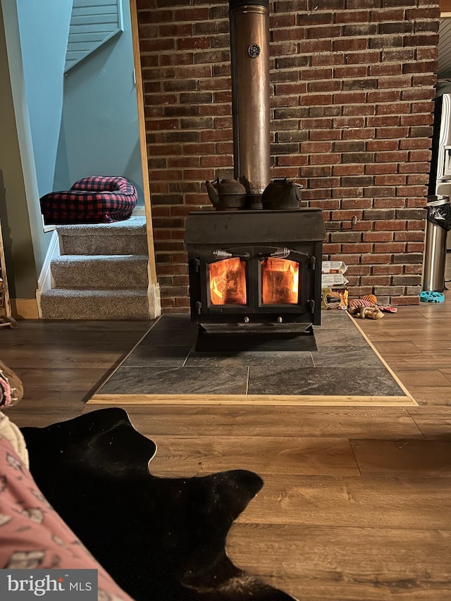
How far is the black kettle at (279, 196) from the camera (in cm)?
228.3
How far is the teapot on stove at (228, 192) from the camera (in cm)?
235.4
